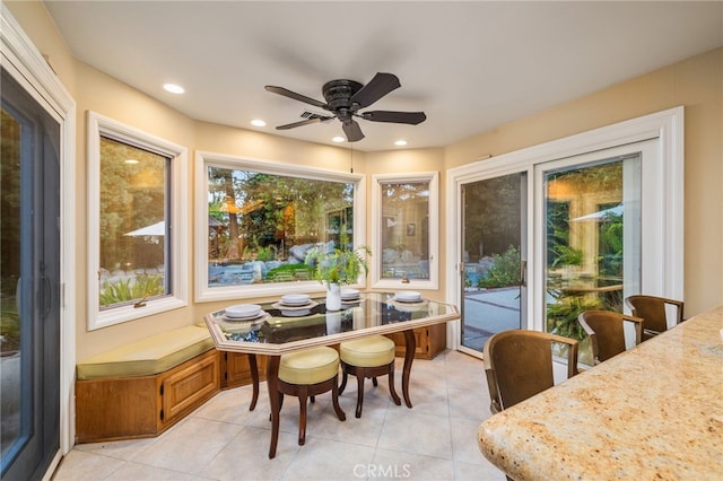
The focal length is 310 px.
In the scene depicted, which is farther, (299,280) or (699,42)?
(299,280)

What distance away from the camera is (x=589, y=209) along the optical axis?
9.29 ft

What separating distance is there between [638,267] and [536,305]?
0.92m

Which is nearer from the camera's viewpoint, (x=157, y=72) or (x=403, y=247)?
(x=157, y=72)

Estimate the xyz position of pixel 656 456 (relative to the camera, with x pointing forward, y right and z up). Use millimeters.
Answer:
(554, 523, -383)

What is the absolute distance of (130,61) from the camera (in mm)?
2213

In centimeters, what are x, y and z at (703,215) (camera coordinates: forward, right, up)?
(212, 232, 17)

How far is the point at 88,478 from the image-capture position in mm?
1857

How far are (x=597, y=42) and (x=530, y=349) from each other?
1997mm

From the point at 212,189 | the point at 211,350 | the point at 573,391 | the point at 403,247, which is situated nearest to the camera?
the point at 573,391

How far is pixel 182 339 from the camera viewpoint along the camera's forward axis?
2633 millimetres

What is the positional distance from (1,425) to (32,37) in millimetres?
1965

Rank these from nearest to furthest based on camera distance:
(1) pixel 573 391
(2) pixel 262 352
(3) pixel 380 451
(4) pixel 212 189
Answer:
1. (1) pixel 573 391
2. (2) pixel 262 352
3. (3) pixel 380 451
4. (4) pixel 212 189

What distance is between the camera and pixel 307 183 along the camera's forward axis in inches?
160

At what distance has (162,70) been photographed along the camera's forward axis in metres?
2.33

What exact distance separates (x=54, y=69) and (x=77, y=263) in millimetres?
1241

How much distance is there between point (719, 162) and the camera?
2.07 meters

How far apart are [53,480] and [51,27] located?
2.67m

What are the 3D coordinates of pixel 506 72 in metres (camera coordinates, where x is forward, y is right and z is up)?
(2.36, 1.09, 1.26)

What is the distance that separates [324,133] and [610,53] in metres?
2.59

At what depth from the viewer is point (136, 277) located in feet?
9.05

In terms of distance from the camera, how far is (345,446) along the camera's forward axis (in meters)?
2.13
